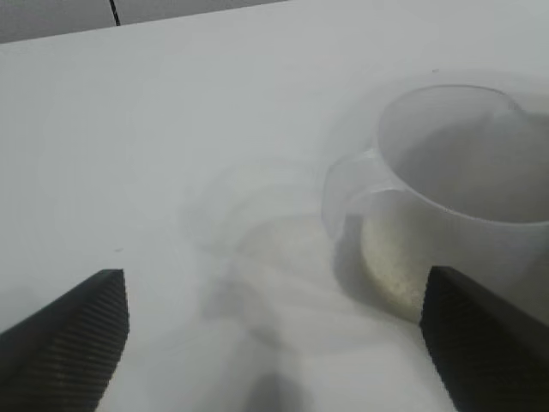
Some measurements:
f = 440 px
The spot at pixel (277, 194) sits 247 mm from the camera.
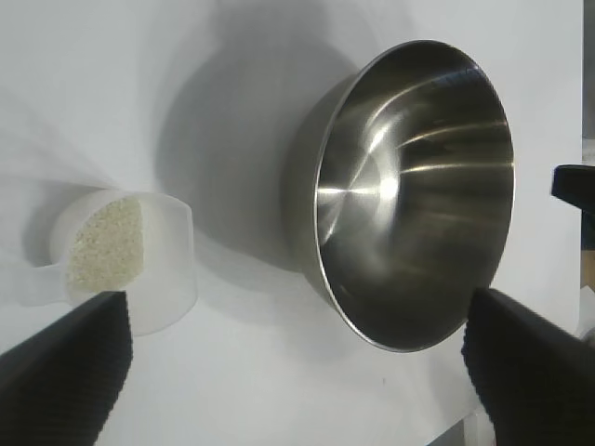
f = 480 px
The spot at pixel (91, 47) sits 293 mm from the camera.
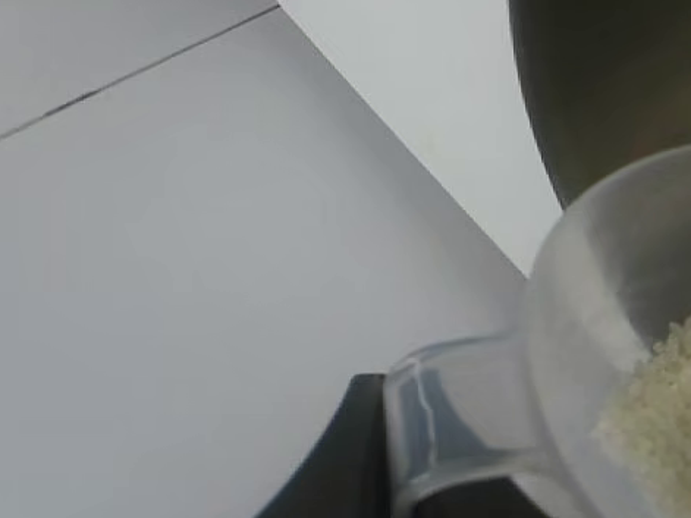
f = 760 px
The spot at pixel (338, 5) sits 477 mm from the camera.
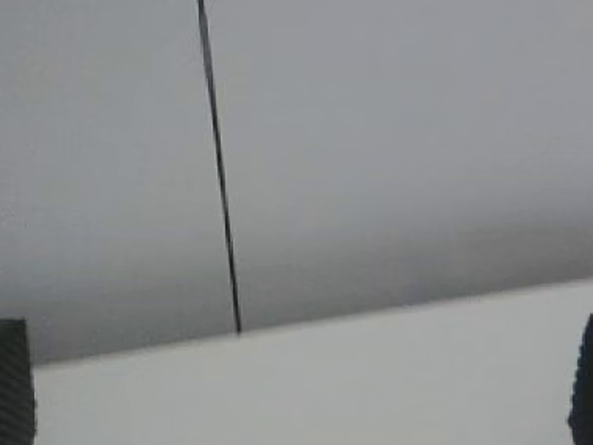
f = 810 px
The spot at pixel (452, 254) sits 630 mm from the camera.
